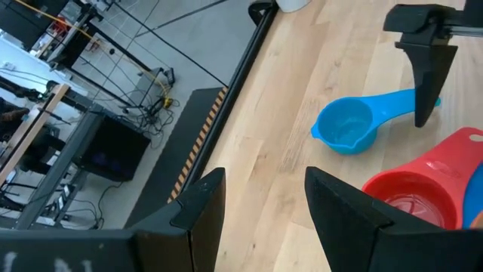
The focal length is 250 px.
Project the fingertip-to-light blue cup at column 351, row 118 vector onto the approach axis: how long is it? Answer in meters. I'd say 0.228 m.
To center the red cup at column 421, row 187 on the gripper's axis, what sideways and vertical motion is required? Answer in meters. You'd move 0.154 m to the right and 0.064 m down.
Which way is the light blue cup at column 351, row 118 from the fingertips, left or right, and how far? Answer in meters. 0.137 m to the right.
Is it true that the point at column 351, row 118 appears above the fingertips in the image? Yes.
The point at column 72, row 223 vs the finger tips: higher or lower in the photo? In the photo, the point at column 72, row 223 appears lower than the finger tips.
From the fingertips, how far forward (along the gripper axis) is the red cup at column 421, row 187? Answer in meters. The red cup at column 421, row 187: 0.099 m.
